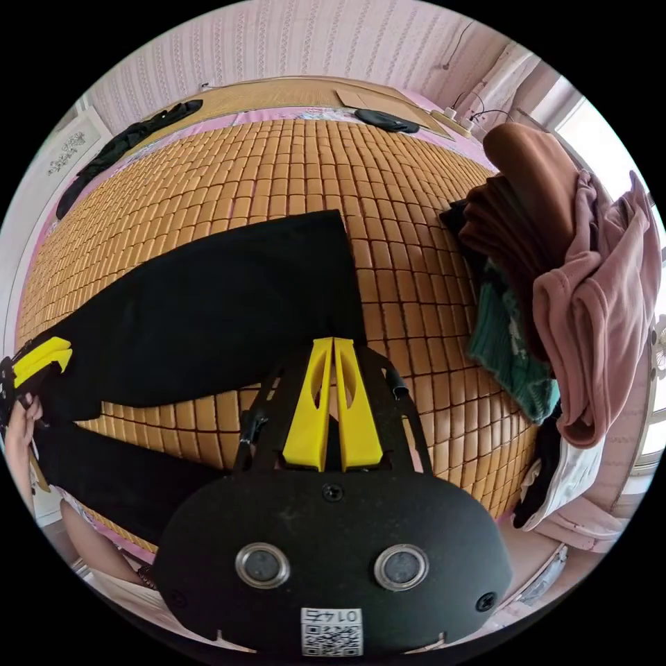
[INFO] point (202, 220) observed depth: 175 mm
[INFO] point (318, 220) range from camera: 188 mm
[INFO] direct distance point (318, 220)–point (221, 420): 220 mm
[INFO] nearest pick (point (164, 279), point (248, 200)): Point (164, 279)
